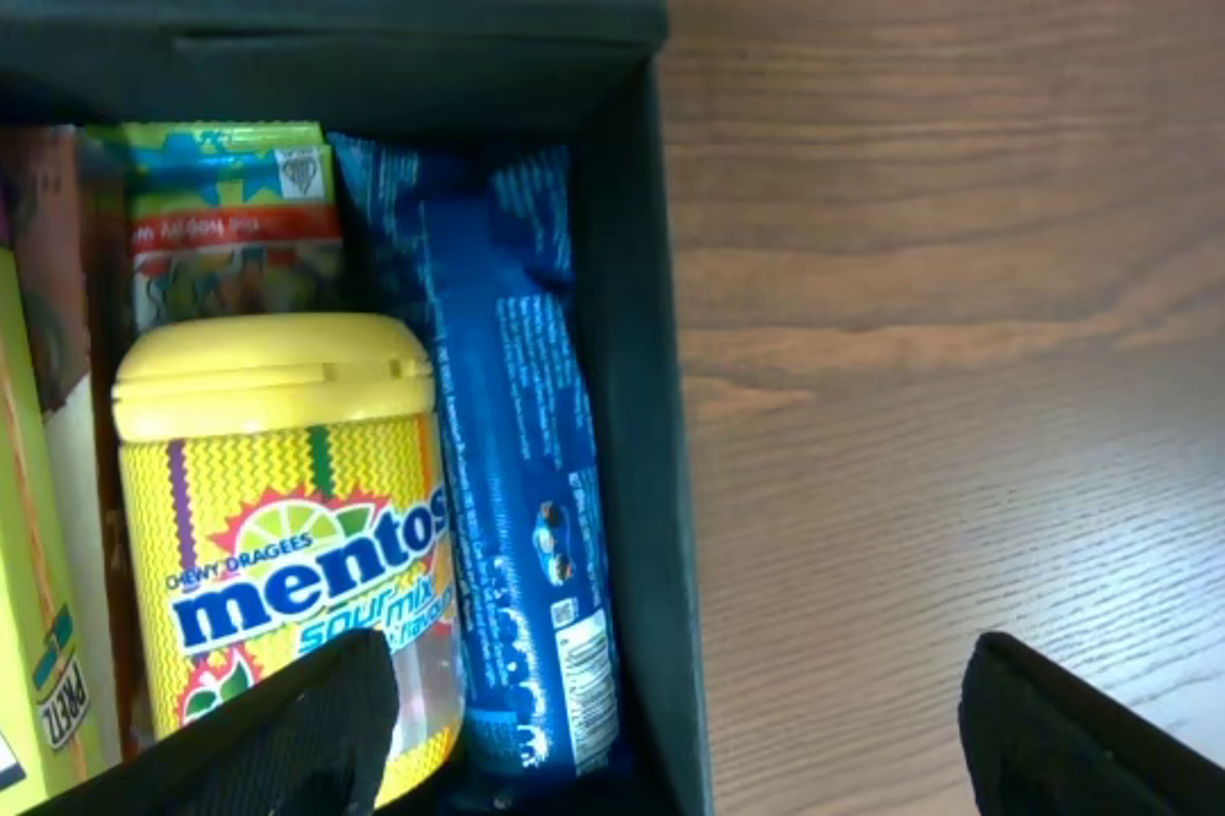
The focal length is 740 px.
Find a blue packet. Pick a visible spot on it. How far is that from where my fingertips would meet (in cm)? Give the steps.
Where the fingertips would meet: pixel (666, 669), depth ≈ 9.5 cm
Blue packet: pixel (457, 214), depth ≈ 16.6 cm
Forward = object depth − fingertip depth = 16.6 − 9.5 = 7.1 cm
Right of the fingertips ≈ -4.8 cm
Down from the fingertips ≈ -7.8 cm
Distance = √(forward² + right² + down²) = √(7.1² + (-4.8)² + (-7.8)²) = 11.6 cm
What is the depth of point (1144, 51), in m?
0.280
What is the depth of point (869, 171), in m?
0.243
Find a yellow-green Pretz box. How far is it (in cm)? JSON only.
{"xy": [19, 728], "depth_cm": 10.7}
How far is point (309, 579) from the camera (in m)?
0.126
